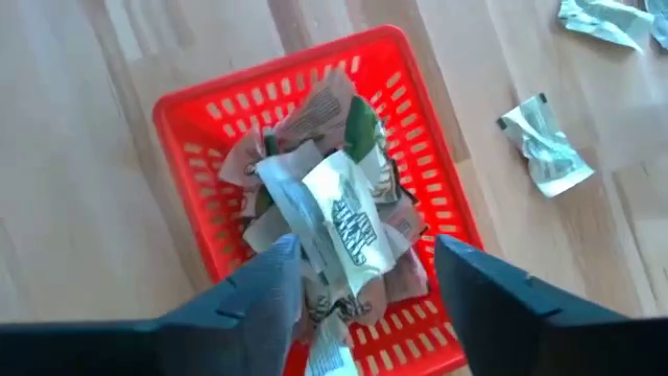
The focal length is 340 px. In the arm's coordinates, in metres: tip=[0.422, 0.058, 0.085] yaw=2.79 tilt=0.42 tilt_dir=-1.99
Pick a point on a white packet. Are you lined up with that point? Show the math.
White packet: at (337, 183)
Spot straight below the gripper: (358, 237)
Offset right in the image ≈ -0.009 m
Offset up in the image ≈ 0.024 m
Image right, in the arm's axes = (cos(yaw), sin(yaw)) = (cos(2.79), sin(2.79)) = (-0.939, 0.344)
Image up, in the arm's axes = (-sin(yaw), cos(yaw)) = (-0.344, -0.939)
Move = offset right · image right + offset up · image up = -0.009 · (-0.939, 0.344) + 0.024 · (-0.344, -0.939) = (0.000, -0.026) m
Goal = tip + move = (0.422, 0.058) + (0.000, -0.026) = (0.422, 0.032) m
Length of the move = √(0.000² + (-0.026)²) = 0.026 m
Lined up (within 0.02 m)? 0.026 ≥ 0.02, so no
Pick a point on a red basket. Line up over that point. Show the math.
Red basket: at (205, 115)
Spot straight below the gripper: (358, 237)
Offset right in the image ≈ -0.070 m
Offset up in the image ≈ 0.055 m
Image right, in the arm's axes = (cos(yaw), sin(yaw)) = (cos(2.79), sin(2.79)) = (-0.939, 0.344)
Image up, in the arm's axes = (-sin(yaw), cos(yaw)) = (-0.344, -0.939)
Move = offset right · image right + offset up · image up = -0.070 · (-0.939, 0.344) + 0.055 · (-0.344, -0.939) = (0.047, -0.076) m
Goal = tip + move = (0.422, 0.058) + (0.047, -0.076) = (0.469, -0.018) m
Length of the move = √(0.047² + (-0.076)²) = 0.089 m
Already lined up (within 0.02 m)? 0.089 ≥ 0.02, so no
